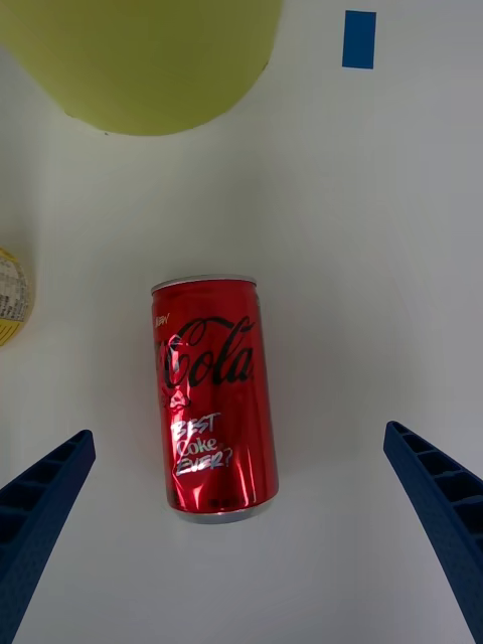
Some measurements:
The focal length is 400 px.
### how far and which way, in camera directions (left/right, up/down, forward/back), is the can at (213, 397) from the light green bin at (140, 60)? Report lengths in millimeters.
32 mm to the right; 145 mm down; 4 mm back

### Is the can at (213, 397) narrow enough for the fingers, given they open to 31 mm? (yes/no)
No

